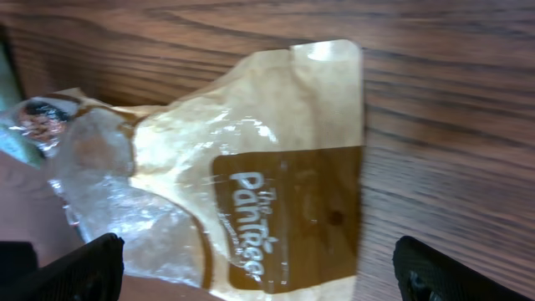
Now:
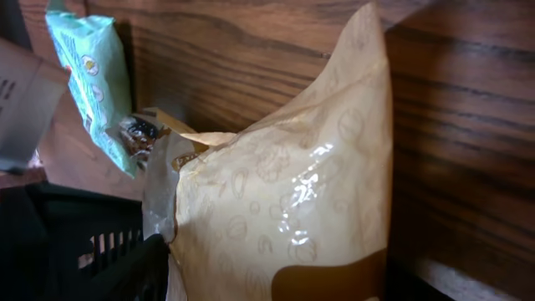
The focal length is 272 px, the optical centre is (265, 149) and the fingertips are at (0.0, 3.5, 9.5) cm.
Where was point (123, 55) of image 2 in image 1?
[4, 55]
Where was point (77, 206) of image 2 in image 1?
out of view
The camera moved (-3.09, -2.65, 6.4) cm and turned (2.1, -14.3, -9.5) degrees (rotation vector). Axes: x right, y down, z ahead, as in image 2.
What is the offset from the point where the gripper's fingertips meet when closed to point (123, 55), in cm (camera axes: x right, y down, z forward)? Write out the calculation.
Match in image 1: (4, 55)
Lens distortion: small
Corrected for the turn = (4, 55) rotated by (-2.1, 14.3, 9.5) degrees = (127, 51)
Disparity in x = 127 - 123 = 4 px, too small to triangulate
Estimated depth ≈ 18.0 cm
Right of the camera = (x - centre x) · depth / focal length = (123 - 265) · 18.0 / 272 = -9.4 cm
Down from the camera = (y - centre y) · depth / focal length = (55 - 149) · 18.0 / 272 = -6.2 cm
From the fingertips = (right, down, depth) - fingertips = (-9.4, -6.2, 18.0) - (0.0, 3.5, 9.5) = (-9.4, -9.7, 8.5) cm
If I closed now, would that point be between the fingertips? no
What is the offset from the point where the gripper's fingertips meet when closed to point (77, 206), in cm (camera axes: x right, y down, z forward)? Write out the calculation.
Match in image 1: out of view, so can't triangulate
Estimated depth ≈ 12.3 cm
Right of the camera = (x - centre x) · depth / focal length = (77 - 265) · 12.3 / 272 = -8.5 cm
Down from the camera = (y - centre y) · depth / focal length = (206 - 149) · 12.3 / 272 = 2.6 cm
From the fingertips = (right, down, depth) - fingertips = (-8.5, 2.6, 12.3) - (0.0, 3.5, 9.5) = (-8.5, -0.9, 2.8) cm
If I closed now, would that point be between the fingertips? no
